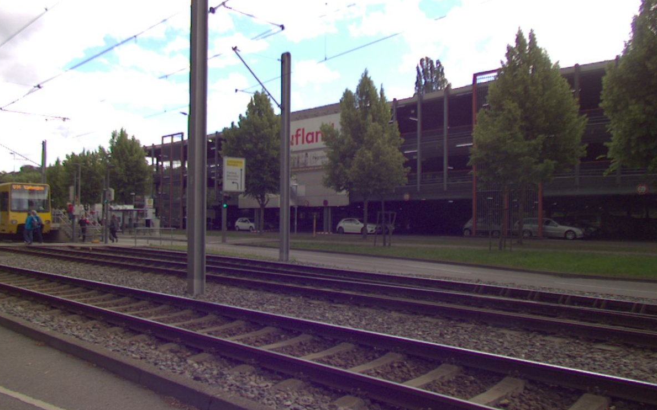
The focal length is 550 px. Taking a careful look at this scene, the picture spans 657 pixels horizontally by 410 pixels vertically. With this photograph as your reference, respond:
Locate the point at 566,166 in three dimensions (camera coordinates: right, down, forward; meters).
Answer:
(12.63, -2.02, 30.28)

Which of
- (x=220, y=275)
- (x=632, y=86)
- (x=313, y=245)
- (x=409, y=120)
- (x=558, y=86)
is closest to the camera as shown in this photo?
(x=220, y=275)

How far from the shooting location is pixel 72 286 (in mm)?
11178

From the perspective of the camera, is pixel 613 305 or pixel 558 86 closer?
pixel 613 305

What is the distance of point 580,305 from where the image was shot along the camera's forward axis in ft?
28.0

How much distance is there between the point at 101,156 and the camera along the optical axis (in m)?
59.0

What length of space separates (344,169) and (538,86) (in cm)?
1221

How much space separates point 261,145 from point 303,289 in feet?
106

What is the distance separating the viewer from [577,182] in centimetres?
3630

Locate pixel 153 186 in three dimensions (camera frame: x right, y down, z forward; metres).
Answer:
(-23.22, -2.44, 71.58)

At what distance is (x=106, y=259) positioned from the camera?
1971cm

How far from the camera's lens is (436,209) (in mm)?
65208

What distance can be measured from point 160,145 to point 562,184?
163 feet

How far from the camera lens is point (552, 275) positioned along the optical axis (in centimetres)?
1968

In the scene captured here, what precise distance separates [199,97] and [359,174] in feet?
63.2

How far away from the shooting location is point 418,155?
44268mm

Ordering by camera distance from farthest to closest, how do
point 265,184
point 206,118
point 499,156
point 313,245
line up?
point 265,184 > point 313,245 > point 499,156 > point 206,118

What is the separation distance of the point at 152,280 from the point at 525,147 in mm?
18353

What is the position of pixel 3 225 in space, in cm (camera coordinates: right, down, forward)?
(-1987, 120, 3246)

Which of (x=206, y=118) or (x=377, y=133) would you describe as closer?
(x=206, y=118)

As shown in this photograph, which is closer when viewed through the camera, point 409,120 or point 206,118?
point 206,118

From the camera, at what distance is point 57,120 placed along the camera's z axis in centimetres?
2400

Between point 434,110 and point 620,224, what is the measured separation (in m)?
17.5
